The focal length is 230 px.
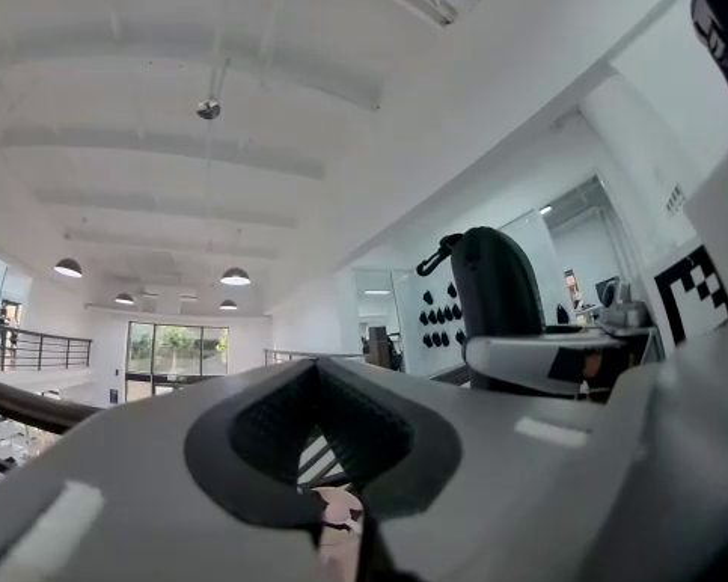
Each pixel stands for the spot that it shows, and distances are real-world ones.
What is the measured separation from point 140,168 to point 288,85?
2773 mm

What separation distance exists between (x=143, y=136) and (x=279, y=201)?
261.9cm

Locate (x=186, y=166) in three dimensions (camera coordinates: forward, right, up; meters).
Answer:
(2.482, -2.725, 1.885)

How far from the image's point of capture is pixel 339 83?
6.210 feet

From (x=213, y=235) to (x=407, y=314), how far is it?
4.597 m

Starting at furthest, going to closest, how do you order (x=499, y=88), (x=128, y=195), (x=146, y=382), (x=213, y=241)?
1. (x=146, y=382)
2. (x=213, y=241)
3. (x=128, y=195)
4. (x=499, y=88)

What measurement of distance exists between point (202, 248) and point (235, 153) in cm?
304.0

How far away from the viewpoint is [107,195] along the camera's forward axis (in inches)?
90.27

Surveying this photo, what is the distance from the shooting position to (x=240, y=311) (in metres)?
6.536

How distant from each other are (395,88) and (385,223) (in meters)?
1.557

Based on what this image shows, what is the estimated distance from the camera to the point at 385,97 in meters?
2.079

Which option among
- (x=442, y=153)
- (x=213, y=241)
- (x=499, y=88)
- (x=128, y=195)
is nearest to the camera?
(x=499, y=88)

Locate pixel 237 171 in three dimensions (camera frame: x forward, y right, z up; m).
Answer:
(2.907, -1.987, 1.897)

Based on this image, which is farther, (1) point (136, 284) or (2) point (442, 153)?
(1) point (136, 284)

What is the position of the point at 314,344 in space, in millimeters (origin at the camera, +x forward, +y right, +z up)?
(4226, -911, -1028)

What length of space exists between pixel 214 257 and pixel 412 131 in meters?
5.459

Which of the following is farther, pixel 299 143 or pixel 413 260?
pixel 413 260

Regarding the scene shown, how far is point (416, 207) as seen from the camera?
1.958m

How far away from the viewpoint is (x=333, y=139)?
2.811 m

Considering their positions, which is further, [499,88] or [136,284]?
[136,284]

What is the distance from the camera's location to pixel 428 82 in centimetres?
158.5

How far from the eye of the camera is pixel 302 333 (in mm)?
4701

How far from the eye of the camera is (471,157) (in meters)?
1.436
